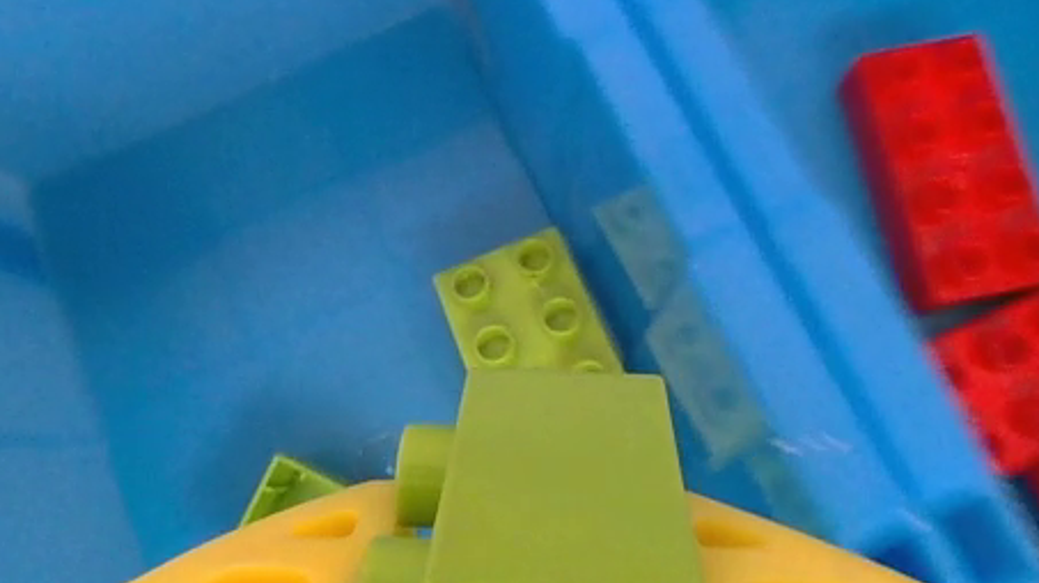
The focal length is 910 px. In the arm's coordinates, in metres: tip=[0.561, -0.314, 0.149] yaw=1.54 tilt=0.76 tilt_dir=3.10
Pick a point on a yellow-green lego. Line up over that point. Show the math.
Yellow-green lego: pixel (556, 556)
Spot straight below the gripper: (532, 536)
Gap right in the picture ≈ 0.001 m
Gap up in the picture ≈ 0.000 m
Picture right, in the arm's axes = (cos(yaw), sin(yaw)) = (cos(1.54), sin(1.54)) = (0.031, 1.000)
Picture up, in the arm's axes = (-sin(yaw), cos(yaw)) = (-1.000, 0.031)
Move = gap right × picture right + gap up × picture up = 0.001 × (0.031, 1.000) + 0.000 × (-1.000, 0.031) = (0.000, 0.001) m
New position = tip + move = (0.561, -0.314) + (0.000, 0.001) = (0.561, -0.313) m
Length of the move = √(0.000² + 0.001²) = 0.001 m
Lined up already (within 0.02 m)? 0.001 < 0.02, so yes
